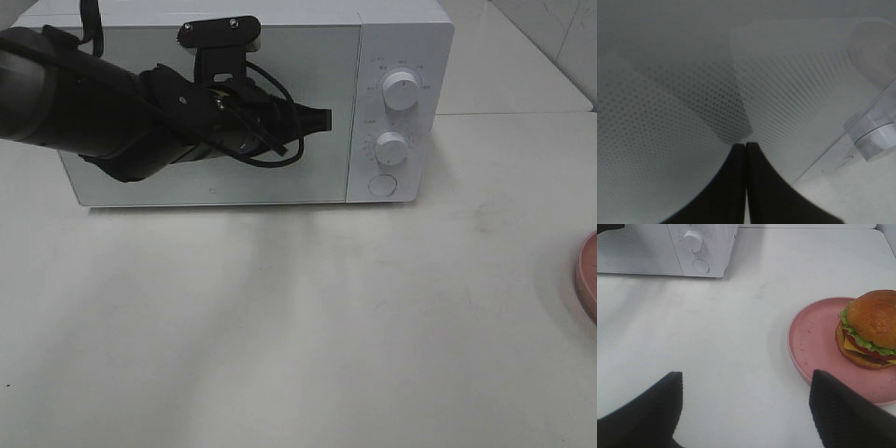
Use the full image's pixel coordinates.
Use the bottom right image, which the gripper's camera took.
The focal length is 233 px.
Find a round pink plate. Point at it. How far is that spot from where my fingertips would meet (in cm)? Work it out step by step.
Where the fingertips would meet: pixel (746, 387), depth ≈ 12.0 cm
Round pink plate: pixel (816, 340), depth ≈ 41.6 cm
Ahead = object depth - fingertip depth = 41.6 - 12.0 = 29.6 cm
Right of the fingertips ≈ 12.4 cm
Down from the fingertips ≈ -0.7 cm
Total distance = √(ahead² + right² + down²) = √(29.6² + 12.4² + (-0.7)²) = 32.1 cm
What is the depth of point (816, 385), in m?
0.112
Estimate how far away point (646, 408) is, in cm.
8.1
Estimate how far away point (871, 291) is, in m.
0.355
